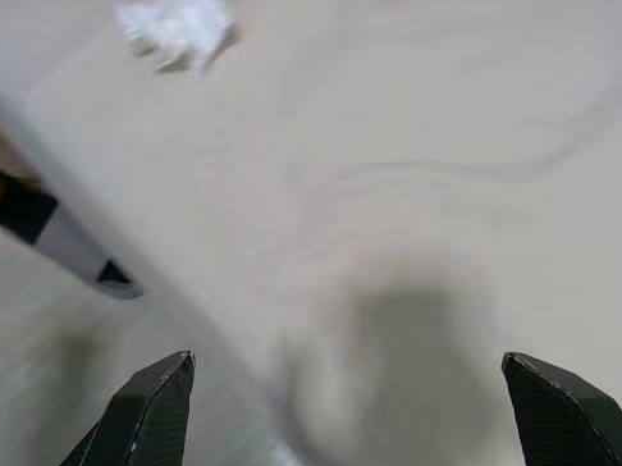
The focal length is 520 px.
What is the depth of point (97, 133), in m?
0.290
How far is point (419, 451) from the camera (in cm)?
21.3
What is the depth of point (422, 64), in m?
0.272
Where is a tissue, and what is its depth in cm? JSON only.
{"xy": [177, 27], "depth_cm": 30.0}
